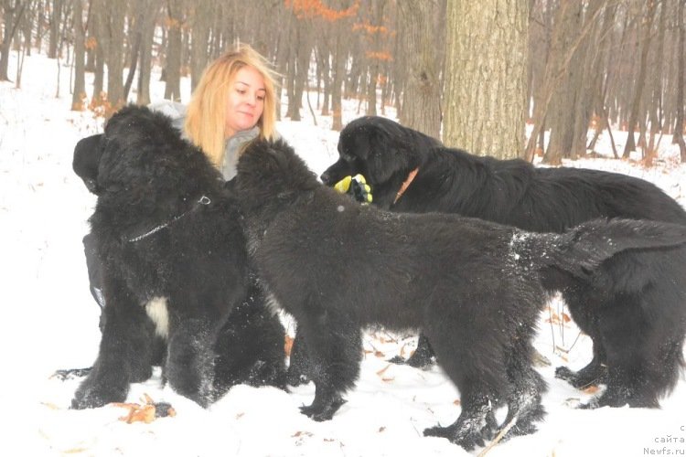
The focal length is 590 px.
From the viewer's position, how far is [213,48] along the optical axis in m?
31.1

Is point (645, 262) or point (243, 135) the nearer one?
point (645, 262)

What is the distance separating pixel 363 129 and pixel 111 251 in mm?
1805

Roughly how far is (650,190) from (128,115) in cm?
296

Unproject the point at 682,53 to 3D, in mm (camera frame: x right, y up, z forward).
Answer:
(11086, 5714, 19312)

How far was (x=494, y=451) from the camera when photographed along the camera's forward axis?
2.69m

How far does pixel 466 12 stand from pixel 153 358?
10.9ft

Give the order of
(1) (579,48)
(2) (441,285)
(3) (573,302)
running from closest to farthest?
(2) (441,285) < (3) (573,302) < (1) (579,48)

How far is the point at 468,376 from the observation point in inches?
108

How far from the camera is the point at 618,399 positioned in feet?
10.6

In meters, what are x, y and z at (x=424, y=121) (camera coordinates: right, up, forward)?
(1.07, 1.40, 7.72)

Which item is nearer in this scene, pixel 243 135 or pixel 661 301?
pixel 661 301

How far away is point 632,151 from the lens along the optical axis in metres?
23.8

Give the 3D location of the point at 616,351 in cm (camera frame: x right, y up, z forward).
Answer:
(149, -67, 322)

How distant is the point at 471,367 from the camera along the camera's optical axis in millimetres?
2723

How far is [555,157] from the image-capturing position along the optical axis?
16.2m

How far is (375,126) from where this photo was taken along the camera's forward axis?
3977mm

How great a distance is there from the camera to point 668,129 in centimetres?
3384

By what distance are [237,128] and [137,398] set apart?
5.82 ft

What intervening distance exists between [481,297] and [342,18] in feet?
80.6

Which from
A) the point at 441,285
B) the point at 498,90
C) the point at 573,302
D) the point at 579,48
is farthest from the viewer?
the point at 579,48

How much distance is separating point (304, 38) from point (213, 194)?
23397 millimetres
